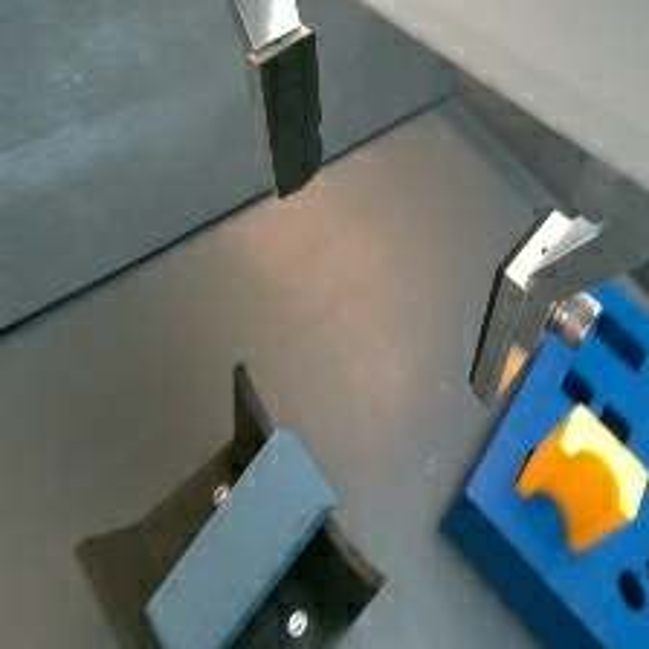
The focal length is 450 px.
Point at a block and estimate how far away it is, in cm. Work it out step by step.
Location: (282, 499)
Opposite edges: (201, 533), (273, 587)
Span in pixels = sqrt((273 - 201)^2 + (587 - 533)^2) = 90 px
True span: about 4.3 cm
Depth = focal length * true span / span in pixels = 450 * 4.3 / 90 = 21.5 cm
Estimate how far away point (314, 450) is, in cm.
32.7
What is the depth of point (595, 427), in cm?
26.3
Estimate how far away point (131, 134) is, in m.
0.35
